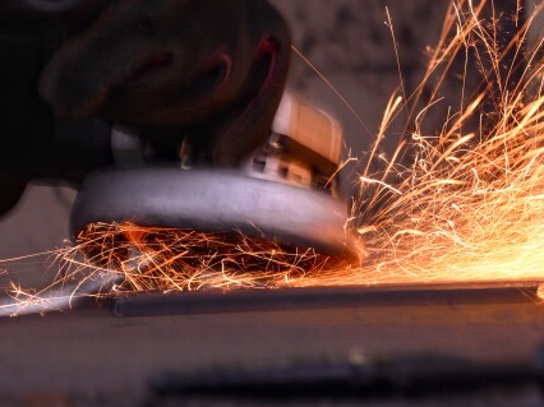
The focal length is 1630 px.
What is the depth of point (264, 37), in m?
0.761
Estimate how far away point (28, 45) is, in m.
0.765
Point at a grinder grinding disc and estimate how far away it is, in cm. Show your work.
Position in the image: (219, 206)
Edge pixels: (83, 188), (359, 239)
Apparent span = √((359 - 83)² + (239 - 188)²) = 281 px
Actual span ≈ 12.4 cm
Depth = focal length · actual span / apparent span = 1630 · 12.4 / 281 = 71.9 cm
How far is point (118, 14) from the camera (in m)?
0.667
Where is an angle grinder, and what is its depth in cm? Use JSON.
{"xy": [120, 155], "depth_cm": 76.8}
